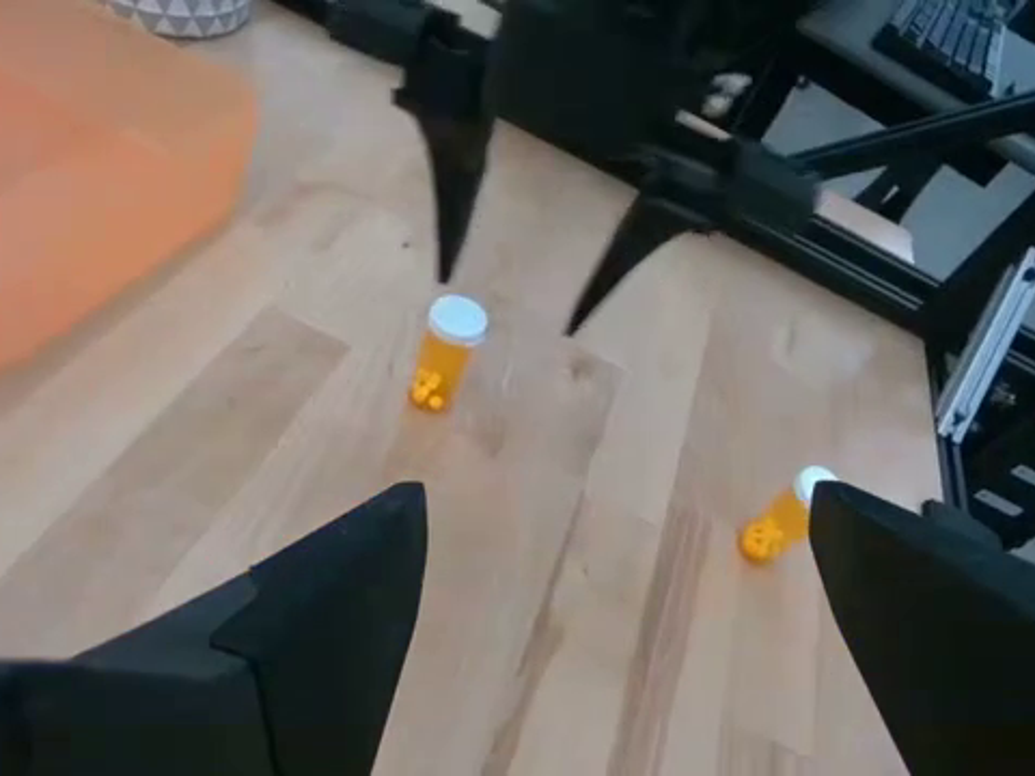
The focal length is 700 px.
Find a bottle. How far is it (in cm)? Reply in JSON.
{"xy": [777, 529], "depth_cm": 35.8}
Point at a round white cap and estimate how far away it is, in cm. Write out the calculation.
Location: (456, 313)
Edge pixels: (430, 321), (486, 321)
Apparent span = 486 - 430 = 56 px
Real span ≈ 2.5 cm
Depth = focal length · real span / apparent span = 700 · 2.5 / 56 = 31.2 cm
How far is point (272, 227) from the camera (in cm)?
39.7
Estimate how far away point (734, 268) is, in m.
0.543
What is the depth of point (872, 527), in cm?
8.8
